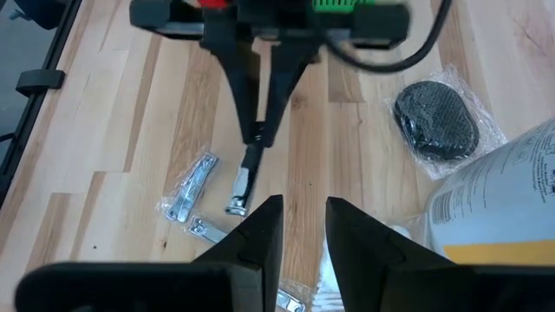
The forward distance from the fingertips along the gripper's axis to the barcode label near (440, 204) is 11.3cm.
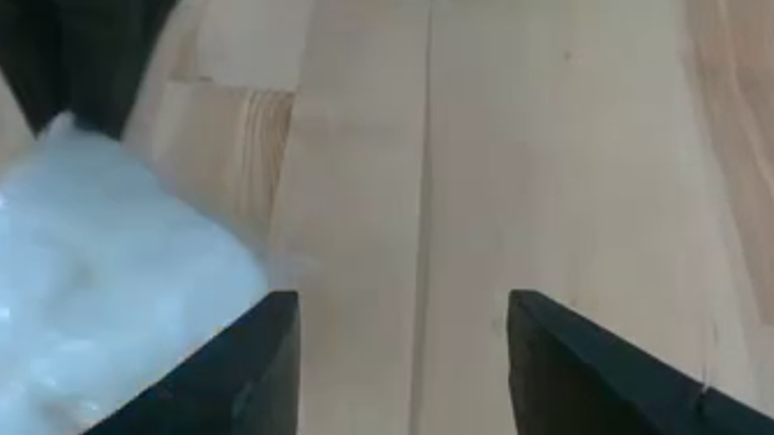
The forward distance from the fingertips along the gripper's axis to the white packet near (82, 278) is 5.0cm.
